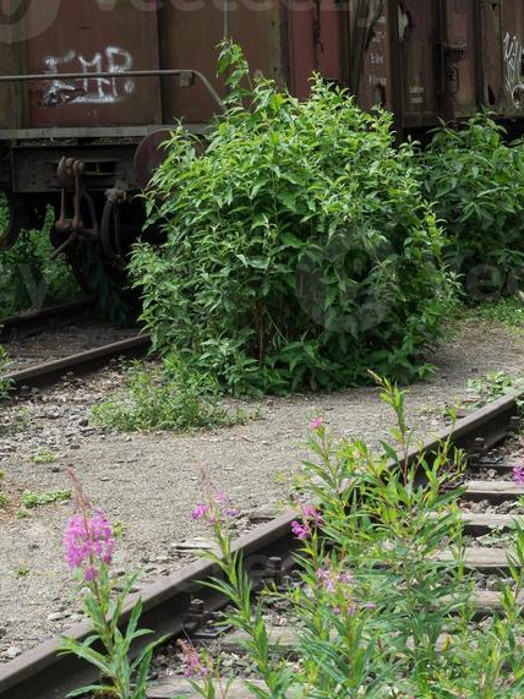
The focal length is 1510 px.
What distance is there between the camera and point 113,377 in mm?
9232

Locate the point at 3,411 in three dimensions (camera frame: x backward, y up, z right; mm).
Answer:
(-8198, -336, -1395)

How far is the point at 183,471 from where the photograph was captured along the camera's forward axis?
6898mm

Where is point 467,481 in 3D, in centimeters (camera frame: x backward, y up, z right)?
(-630, -55, 85)

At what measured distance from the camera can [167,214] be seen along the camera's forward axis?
9.97m

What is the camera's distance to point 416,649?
10.4 ft

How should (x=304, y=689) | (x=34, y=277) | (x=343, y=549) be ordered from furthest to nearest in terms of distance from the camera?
(x=34, y=277) → (x=343, y=549) → (x=304, y=689)

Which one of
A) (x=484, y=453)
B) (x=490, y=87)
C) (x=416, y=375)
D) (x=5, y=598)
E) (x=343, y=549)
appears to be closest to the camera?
(x=343, y=549)

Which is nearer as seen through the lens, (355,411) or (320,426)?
(320,426)

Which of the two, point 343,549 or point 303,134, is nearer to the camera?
point 343,549

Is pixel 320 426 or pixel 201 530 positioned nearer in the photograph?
pixel 320 426

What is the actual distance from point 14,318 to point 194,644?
21.5ft

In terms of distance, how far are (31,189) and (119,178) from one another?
2.62 ft

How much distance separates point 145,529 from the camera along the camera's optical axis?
5.91 meters

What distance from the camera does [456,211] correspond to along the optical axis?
11.5 metres

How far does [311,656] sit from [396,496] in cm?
50

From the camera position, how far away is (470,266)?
11747mm

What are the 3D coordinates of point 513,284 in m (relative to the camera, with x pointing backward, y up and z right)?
(-11.67, 0.50, 1.95)

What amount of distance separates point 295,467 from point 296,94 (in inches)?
159

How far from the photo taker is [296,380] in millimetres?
8673

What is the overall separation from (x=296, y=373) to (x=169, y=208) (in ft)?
4.25

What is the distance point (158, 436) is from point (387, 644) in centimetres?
459

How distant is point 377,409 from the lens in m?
8.10
